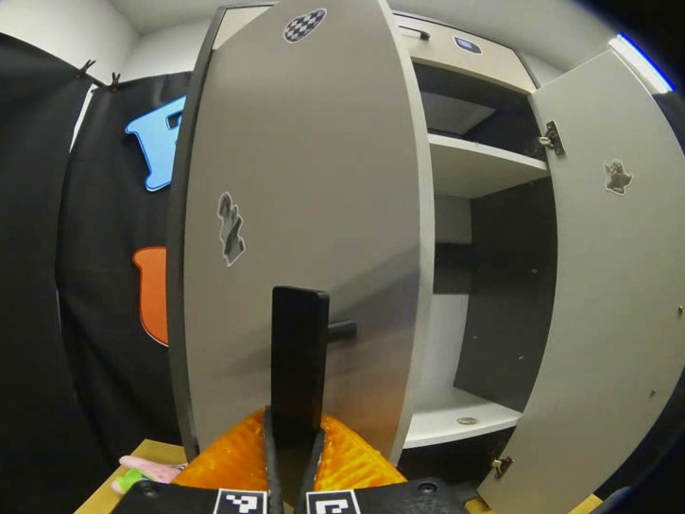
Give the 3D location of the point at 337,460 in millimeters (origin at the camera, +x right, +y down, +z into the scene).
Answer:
(2, 81, 85)

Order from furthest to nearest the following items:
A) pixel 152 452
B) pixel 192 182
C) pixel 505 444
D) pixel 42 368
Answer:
pixel 152 452, pixel 42 368, pixel 505 444, pixel 192 182

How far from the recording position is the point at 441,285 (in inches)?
22.38

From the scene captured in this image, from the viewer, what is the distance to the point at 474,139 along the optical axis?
1.725 ft

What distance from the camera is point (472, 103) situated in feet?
1.402

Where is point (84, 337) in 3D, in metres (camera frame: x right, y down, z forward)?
(-0.722, 0.250, 0.595)

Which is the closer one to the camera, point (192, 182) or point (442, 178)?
point (192, 182)

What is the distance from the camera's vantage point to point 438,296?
1.860 ft

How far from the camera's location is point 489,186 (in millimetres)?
454

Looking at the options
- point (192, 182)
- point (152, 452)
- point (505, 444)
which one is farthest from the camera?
point (152, 452)

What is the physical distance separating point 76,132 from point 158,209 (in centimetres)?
46.9

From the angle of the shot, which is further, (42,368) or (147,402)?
(147,402)

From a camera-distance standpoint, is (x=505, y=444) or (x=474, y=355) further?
(x=474, y=355)

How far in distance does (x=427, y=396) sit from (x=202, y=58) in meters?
0.729

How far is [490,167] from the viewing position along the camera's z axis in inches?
14.42

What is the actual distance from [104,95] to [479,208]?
113.8 cm

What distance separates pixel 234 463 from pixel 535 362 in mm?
416

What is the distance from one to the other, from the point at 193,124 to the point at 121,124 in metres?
0.718

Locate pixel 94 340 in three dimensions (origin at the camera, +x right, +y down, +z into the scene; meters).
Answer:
(-0.689, 0.258, 0.605)

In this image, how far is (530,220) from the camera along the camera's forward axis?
0.390 metres

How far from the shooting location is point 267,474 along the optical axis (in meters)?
0.072

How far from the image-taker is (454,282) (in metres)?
0.572

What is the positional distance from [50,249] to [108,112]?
0.517m
